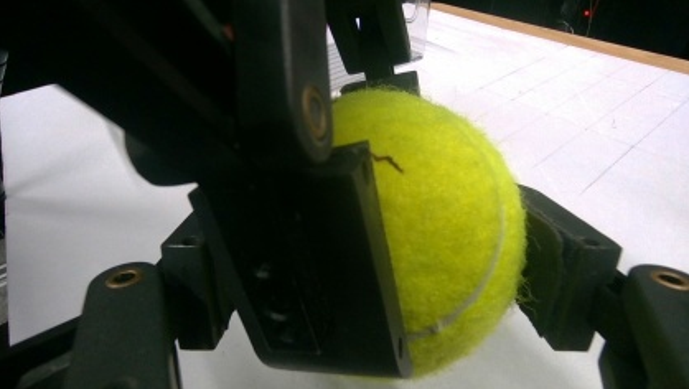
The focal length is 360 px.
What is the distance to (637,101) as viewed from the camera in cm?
28.1

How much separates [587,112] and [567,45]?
15.0 centimetres

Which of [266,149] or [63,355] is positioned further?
[63,355]

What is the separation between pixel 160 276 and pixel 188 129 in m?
0.054

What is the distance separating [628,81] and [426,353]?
35.7cm

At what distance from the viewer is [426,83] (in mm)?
317

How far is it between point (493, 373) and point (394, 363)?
0.105 meters

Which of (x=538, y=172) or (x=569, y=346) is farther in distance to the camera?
(x=538, y=172)

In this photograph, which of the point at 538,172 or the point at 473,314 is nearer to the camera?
the point at 473,314

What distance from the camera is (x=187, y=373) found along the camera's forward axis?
13.7 cm

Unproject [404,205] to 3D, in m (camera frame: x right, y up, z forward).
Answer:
(0.010, -0.002, 0.057)

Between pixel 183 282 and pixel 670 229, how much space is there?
0.749 ft

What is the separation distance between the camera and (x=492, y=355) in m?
0.140

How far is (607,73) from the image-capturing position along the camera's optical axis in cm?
32.1

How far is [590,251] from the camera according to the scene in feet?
0.246

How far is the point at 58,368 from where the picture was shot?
0.215 ft

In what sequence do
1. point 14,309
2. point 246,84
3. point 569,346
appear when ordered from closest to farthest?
point 246,84
point 569,346
point 14,309

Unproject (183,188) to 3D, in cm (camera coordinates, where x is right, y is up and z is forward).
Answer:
(-9.9, 0.4, 21.8)

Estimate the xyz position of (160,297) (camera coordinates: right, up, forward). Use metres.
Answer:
(-0.035, -0.020, 0.068)

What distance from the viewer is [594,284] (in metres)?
0.077

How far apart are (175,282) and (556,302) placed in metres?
0.085

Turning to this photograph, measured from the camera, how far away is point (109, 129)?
0.897 feet

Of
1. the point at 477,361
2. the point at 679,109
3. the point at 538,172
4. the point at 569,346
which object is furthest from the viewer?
the point at 679,109
